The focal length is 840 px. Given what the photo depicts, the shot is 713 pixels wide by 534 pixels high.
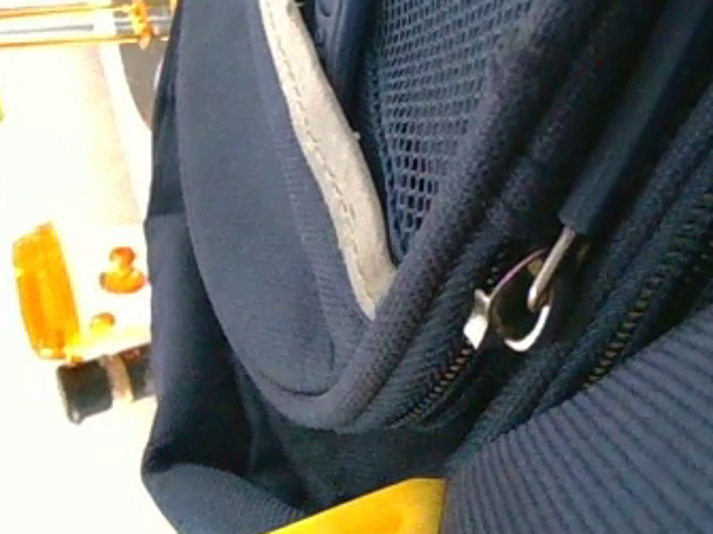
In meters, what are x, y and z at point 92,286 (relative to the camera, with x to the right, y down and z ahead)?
(-0.168, 0.011, 0.568)

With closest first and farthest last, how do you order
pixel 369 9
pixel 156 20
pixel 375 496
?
pixel 375 496
pixel 369 9
pixel 156 20

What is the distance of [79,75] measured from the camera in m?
0.83

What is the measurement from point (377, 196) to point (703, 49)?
6.8 centimetres

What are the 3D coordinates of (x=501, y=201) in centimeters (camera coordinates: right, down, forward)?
(1.8, -0.8, 10.2)

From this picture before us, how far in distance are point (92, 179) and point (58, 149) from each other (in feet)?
0.13

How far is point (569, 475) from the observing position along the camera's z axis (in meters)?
0.07

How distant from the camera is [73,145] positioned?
0.82m

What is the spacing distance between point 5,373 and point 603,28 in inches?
30.04

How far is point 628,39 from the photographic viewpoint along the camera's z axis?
0.287ft

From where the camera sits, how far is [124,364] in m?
0.60

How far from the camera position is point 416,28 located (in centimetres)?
13.0

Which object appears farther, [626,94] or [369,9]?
[369,9]

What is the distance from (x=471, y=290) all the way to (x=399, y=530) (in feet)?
0.12

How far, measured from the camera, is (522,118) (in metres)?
0.10

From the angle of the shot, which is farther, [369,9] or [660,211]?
[369,9]

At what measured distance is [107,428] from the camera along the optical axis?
0.79 metres

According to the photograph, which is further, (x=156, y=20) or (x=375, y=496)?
(x=156, y=20)

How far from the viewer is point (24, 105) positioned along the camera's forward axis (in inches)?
31.87

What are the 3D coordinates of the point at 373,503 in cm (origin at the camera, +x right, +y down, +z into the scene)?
(0.2, 2.4, 8.6)

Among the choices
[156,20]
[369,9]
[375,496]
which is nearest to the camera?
[375,496]

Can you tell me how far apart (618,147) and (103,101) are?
806 mm

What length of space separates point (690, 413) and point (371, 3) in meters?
0.10
